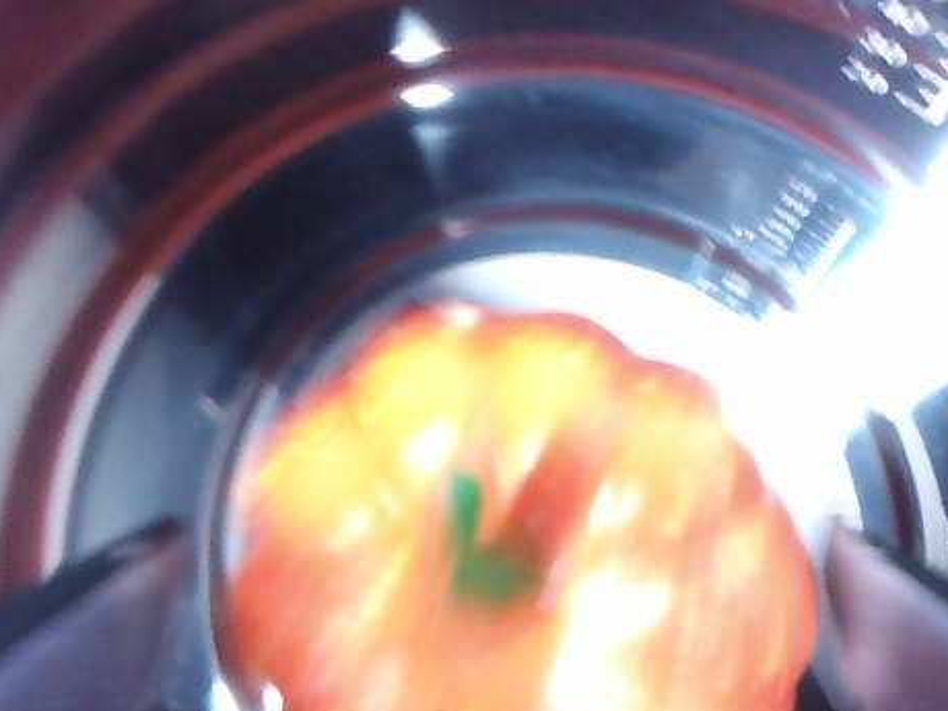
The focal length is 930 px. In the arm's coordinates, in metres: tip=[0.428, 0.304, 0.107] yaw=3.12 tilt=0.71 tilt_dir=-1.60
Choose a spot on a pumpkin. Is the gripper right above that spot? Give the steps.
Pumpkin: at (522, 580)
Spot straight below the gripper: (506, 539)
Gap right in the image ~ 0.001 m
Gap up in the image ~ -0.008 m
Image right, in the arm's axes = (cos(yaw), sin(yaw)) = (cos(3.12), sin(3.12)) = (-1.000, 0.022)
Image up, in the arm's axes = (-sin(yaw), cos(yaw)) = (-0.022, -1.000)
Move = gap right * image right + gap up * image up = 0.001 * (-1.000, 0.022) + (-0.008) * (-0.022, -1.000) = (-0.001, 0.008) m
Goal = tip + move = (0.428, 0.304) + (-0.001, 0.008) = (0.427, 0.312) m
Length of the move = sqrt((-0.001)**2 + 0.008**2) = 0.008 m
Lined up (within 0.02 m)? 0.008 < 0.02, so yes
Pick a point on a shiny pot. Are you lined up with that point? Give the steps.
Shiny pot: at (81, 178)
Spot straight below the gripper: (506, 539)
Gap right in the image ~ -0.078 m
Gap up in the image ~ 0.068 m
Image right, in the arm's axes = (cos(yaw), sin(yaw)) = (cos(3.12), sin(3.12)) = (-1.000, 0.022)
Image up, in the arm's axes = (-sin(yaw), cos(yaw)) = (-0.022, -1.000)
Move = gap right * image right + gap up * image up = -0.078 * (-1.000, 0.022) + 0.068 * (-0.022, -1.000) = (0.077, -0.070) m
Goal = tip + move = (0.428, 0.304) + (0.077, -0.070) = (0.505, 0.234) m
Length of the move = sqrt(0.077**2 + (-0.070)**2) = 0.104 m
Lined up (within 0.02 m)? 0.104 >= 0.02, so no
